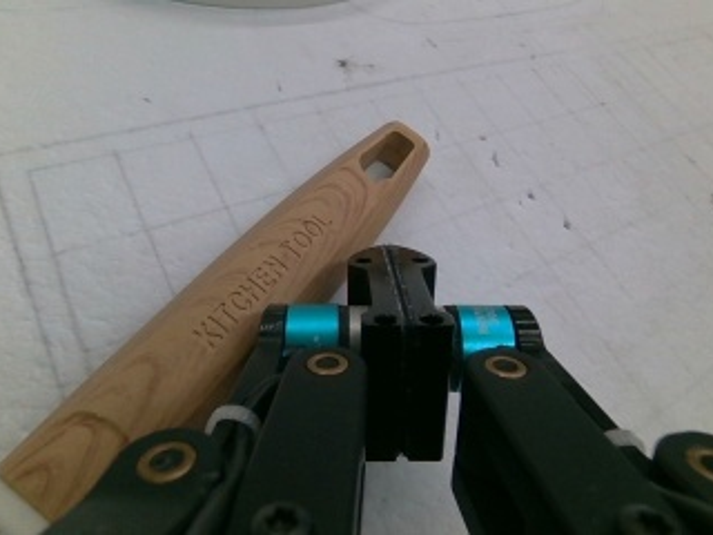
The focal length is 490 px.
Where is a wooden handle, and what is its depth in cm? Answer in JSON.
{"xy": [161, 384], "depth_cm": 7.7}
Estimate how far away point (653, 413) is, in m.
0.126
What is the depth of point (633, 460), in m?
0.058
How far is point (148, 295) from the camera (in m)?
0.106
